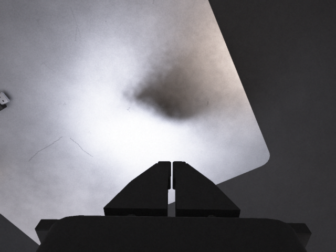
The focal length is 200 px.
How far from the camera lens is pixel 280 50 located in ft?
0.50

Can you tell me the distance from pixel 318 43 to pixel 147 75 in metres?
0.13

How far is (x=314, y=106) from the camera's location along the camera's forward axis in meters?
0.17

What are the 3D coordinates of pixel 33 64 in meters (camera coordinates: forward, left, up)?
(0.155, 0.101, 0.046)

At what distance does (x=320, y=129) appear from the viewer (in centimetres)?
17.9

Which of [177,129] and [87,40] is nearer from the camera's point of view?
[87,40]

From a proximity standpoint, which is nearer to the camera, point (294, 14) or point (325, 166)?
point (294, 14)

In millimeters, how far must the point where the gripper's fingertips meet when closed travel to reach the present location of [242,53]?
98

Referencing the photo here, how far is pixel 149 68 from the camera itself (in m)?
0.16

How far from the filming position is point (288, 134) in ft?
0.59

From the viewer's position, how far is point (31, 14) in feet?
0.46

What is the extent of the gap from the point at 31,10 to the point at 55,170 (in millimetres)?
134

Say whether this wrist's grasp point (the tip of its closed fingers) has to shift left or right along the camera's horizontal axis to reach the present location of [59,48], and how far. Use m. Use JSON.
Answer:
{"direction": "left", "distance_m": 0.082}

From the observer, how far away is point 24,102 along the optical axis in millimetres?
167

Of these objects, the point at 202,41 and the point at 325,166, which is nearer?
the point at 202,41

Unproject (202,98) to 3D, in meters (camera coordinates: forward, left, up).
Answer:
(0.166, -0.028, 0.022)

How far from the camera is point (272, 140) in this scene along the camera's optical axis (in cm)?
18.4

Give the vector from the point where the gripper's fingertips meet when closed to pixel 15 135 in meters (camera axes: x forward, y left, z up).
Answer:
(0.038, 0.137, 0.019)

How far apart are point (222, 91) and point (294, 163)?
4.07 inches

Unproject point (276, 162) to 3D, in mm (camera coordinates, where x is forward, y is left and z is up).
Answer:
(194, -102, -34)

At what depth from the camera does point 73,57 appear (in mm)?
152

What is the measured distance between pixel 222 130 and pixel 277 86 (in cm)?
5.5

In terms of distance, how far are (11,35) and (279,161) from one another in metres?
0.24

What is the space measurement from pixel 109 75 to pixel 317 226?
27.1cm
